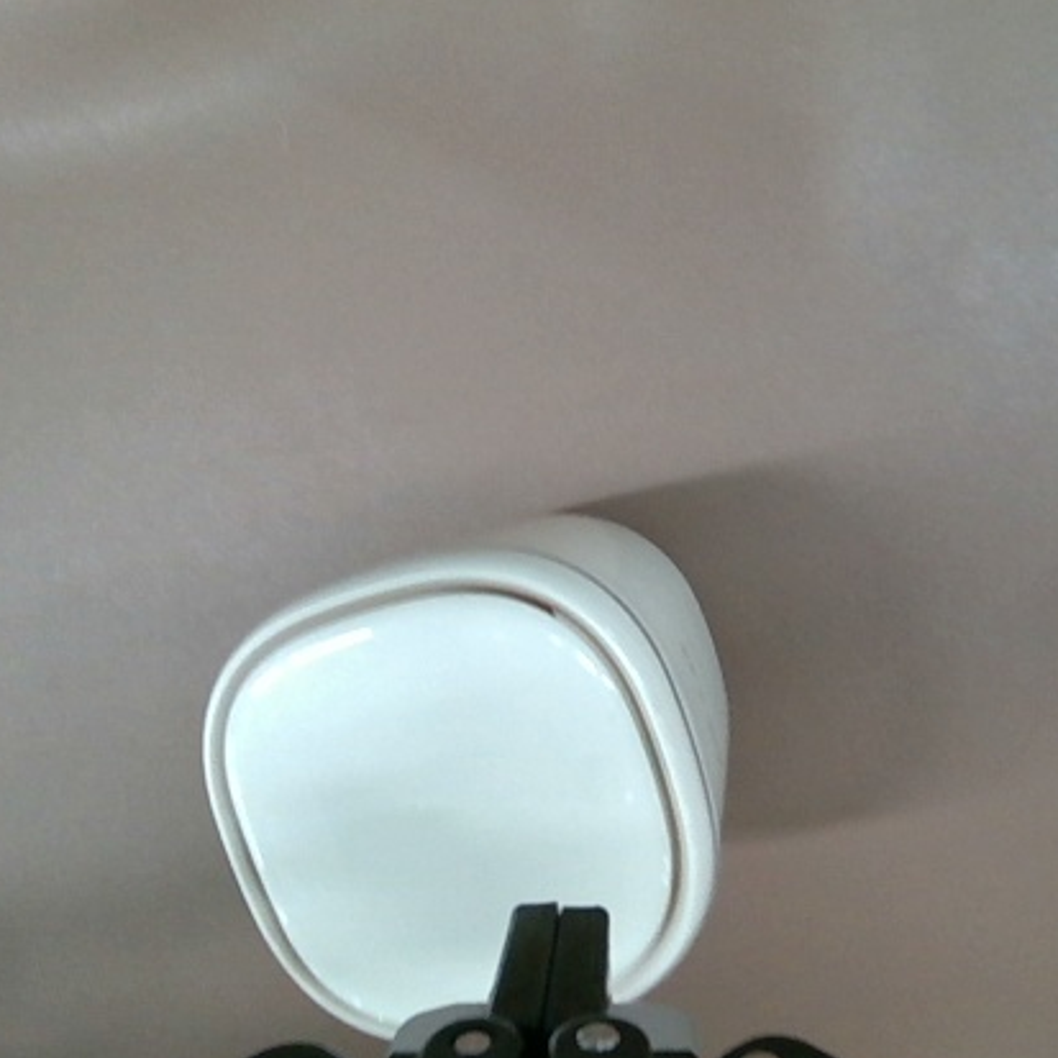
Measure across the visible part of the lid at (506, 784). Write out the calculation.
Real size ≈ 12.4 cm
Edge pixels: (233, 860), (690, 733)
Apparent size = √((690 - 233)² + (860 - 733)²) = 474 px
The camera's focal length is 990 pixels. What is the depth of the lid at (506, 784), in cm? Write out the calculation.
Depth = focal length · real size / apparent size = 990 · 12.4 / 474 = 25.9 cm
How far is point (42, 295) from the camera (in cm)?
37.3
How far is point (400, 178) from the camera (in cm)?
34.5
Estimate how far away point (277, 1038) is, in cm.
42.7
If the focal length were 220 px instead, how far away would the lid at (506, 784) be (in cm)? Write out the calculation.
Depth = focal length · real size / apparent size = 220 · 12.4 / 474 = 5.8 cm
